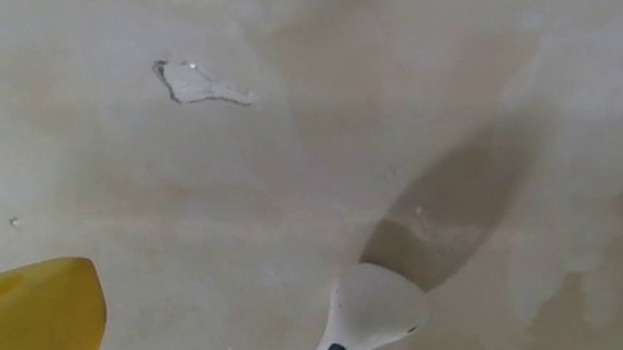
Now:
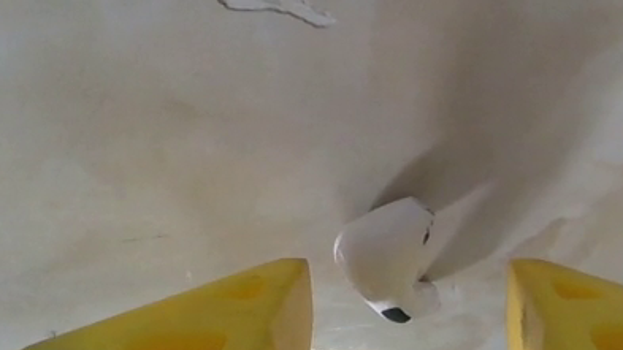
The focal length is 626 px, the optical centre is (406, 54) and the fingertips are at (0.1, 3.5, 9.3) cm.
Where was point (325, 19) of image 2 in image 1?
[249, 98]
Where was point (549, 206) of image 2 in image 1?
[550, 260]
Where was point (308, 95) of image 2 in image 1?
[260, 164]
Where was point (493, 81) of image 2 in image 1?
[415, 127]
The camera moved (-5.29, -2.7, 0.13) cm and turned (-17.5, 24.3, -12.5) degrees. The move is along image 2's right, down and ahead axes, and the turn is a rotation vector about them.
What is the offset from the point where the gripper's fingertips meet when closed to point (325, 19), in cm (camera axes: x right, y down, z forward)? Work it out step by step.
Same point in image 1: (249, 98)
Lens distortion: small
With the camera's turn undone = (249, 98) rotated by (17.5, -24.3, 12.5) degrees = (-88, -192)
Parallax in x = -88 - 325 = -413 px
Pixels from centre = -88 - 406 = -494 px
Depth = (focal length * move right - pixels from centre * move ahead) / parallax = (626 * (-5.29) - (-494) * 0.13) / (-413) = (-3311.54 - (-64.22)) / (-413) = -3247.32 / (-413) = 7.9 cm
Right of the camera = (x - centre x) * depth / focal length = (325 - 406) * 7.9 / 626 = -1.0 cm
Down from the camera = (y - centre y) * depth / focal length = (19 - 54) * 7.9 / 626 = -0.4 cm
Offset = (right, down, depth) - fingertips = (-1.0, -0.4, 7.9) - (0.1, 3.5, 9.3) = (-1.1, -3.9, -1.4) cm
Would closing now pinch that exact spot? no
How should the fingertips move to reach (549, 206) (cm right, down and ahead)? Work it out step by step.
Same point in image 1: (550, 260)
Lens distortion: small
With the camera's turn undone = (550, 260) rotated by (17.5, -24.3, 12.5) degrees = (254, 57)
Parallax in x = 254 - 549 = -295 px
Pixels from centre = 254 - 406 = -152 px
Depth = (focal length * move right - pixels from centre * move ahead) / parallax = (626 * (-5.29) - (-152) * 0.13) / (-295) = (-3311.54 - (-19.76)) / (-295) = -3291.78 / (-295) = 11.2 cm
Right of the camera = (x - centre x) * depth / focal length = (549 - 406) * 11.2 / 626 = 2.6 cm
Down from the camera = (y - centre y) * depth / focal length = (206 - 54) * 11.2 / 626 = 2.7 cm
Offset = (right, down, depth) - fingertips = (2.6, 2.7, 11.2) - (0.1, 3.5, 9.3) = (2.5, -0.8, 1.9) cm
Would closing now pinch that exact spot? no
